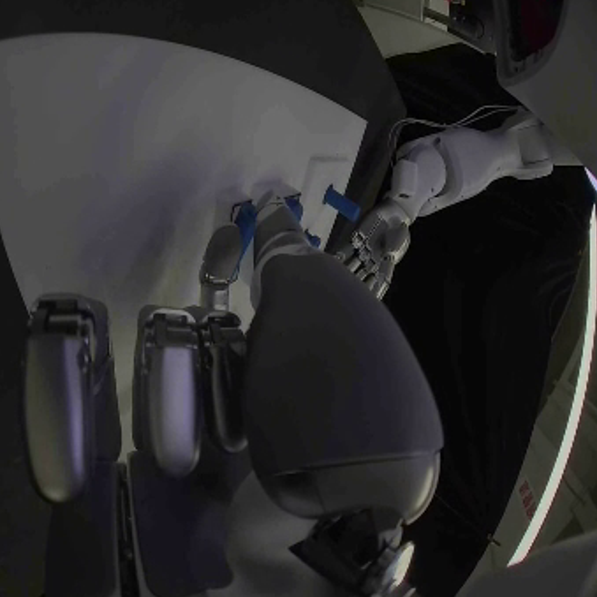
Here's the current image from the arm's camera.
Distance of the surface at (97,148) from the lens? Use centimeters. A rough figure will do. Roughly 7 cm.
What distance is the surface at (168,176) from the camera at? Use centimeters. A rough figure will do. Roughly 10 cm.
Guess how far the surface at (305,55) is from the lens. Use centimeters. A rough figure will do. Roughly 15 cm.
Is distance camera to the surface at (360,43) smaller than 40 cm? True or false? True.
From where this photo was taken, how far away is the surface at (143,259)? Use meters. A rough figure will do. Roughly 0.11 m.
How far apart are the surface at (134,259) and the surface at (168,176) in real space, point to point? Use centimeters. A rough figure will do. Roughly 4 cm.
